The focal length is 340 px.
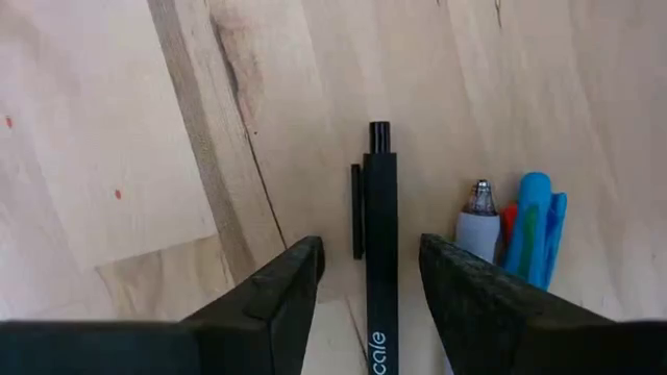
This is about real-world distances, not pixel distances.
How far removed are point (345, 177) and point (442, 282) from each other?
36mm

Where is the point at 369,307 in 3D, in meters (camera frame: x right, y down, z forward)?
(0.009, 0.032, 0.090)

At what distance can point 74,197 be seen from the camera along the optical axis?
0.08 meters

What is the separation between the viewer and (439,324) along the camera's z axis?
87 millimetres

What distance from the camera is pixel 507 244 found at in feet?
0.30

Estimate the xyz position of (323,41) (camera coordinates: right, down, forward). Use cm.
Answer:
(-0.3, -3.5, 8.1)

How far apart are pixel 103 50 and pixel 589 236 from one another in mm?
133

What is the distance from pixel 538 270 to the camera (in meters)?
0.09

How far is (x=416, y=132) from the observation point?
0.279 feet

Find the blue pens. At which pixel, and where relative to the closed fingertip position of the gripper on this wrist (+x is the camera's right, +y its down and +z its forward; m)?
[534,229], offset (0.041, -0.008, -0.022)

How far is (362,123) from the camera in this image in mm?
84

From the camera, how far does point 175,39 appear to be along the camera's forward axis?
79 millimetres

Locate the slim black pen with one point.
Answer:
(380,261)

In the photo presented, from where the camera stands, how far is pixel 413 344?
0.09 meters
